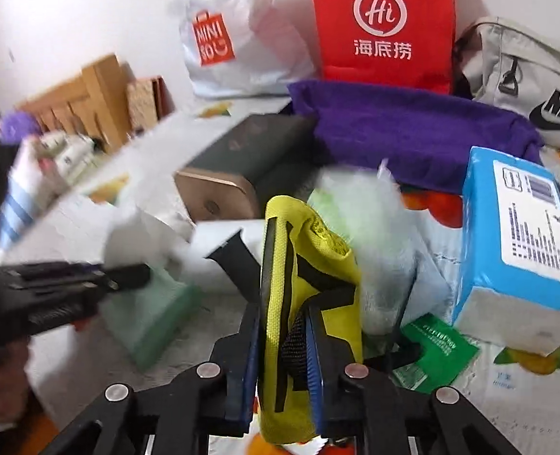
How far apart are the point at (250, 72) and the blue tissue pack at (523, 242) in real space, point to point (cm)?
~47.9 centimetres
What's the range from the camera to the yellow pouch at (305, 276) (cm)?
~12.2 centimetres
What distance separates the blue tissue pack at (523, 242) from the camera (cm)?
~14.1 centimetres
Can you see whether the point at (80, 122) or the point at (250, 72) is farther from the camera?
the point at (80, 122)
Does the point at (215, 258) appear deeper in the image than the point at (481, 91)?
no
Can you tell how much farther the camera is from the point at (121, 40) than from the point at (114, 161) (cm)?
~31.3 centimetres
